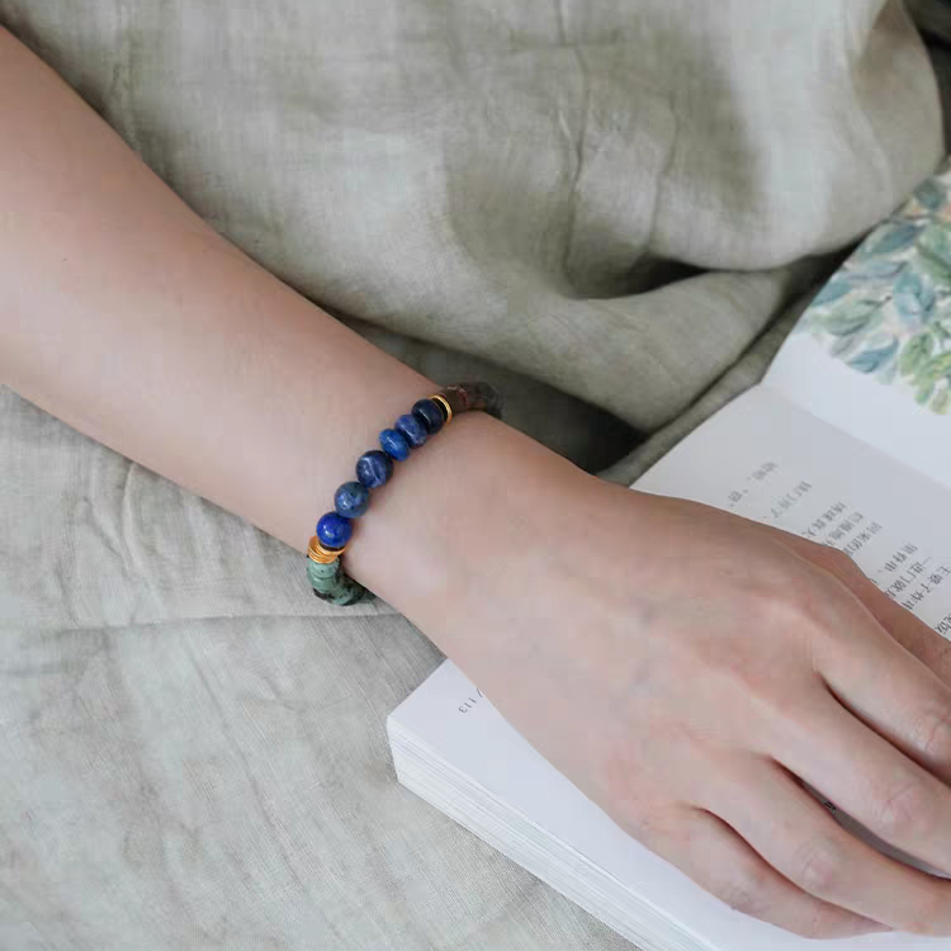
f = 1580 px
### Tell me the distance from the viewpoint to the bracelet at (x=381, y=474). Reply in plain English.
The bracelet at (x=381, y=474) lies at roughly 35.9 cm from the camera.

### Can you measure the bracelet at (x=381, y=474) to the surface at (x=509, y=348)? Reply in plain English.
Going straight from the bracelet at (x=381, y=474) to the surface at (x=509, y=348) covers 7.1 cm.

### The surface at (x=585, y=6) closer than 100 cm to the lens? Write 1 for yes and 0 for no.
1

